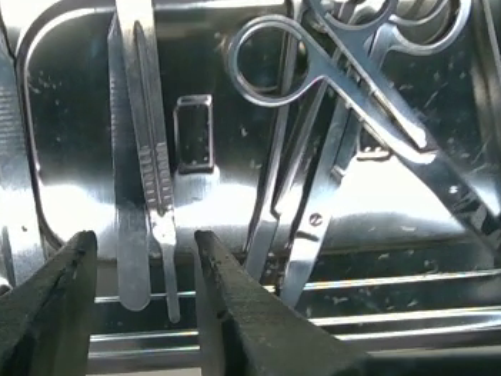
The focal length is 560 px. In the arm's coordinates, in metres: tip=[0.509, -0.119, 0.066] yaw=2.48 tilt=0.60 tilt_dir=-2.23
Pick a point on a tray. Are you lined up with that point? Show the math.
Tray: pixel (401, 279)
Going straight down, the gripper lands at: (151, 189)
Error right in the image ~ 0.090 m
Error up in the image ~ -0.035 m
Image right, in the arm's axes = (cos(yaw), sin(yaw)) = (cos(2.48), sin(2.48)) = (-0.789, 0.614)
Image up, in the arm's axes = (-sin(yaw), cos(yaw)) = (-0.614, -0.789)
Move = error right * image right + error up * image up = 0.090 * (-0.789, 0.614) + (-0.035) * (-0.614, -0.789) = (-0.050, 0.083) m
New position = tip + move = (0.509, -0.119) + (-0.050, 0.083) = (0.459, -0.036) m
Length of the move = sqrt((-0.050)**2 + 0.083**2) = 0.097 m
Lined up (within 0.02 m)? 0.097 >= 0.02, so no
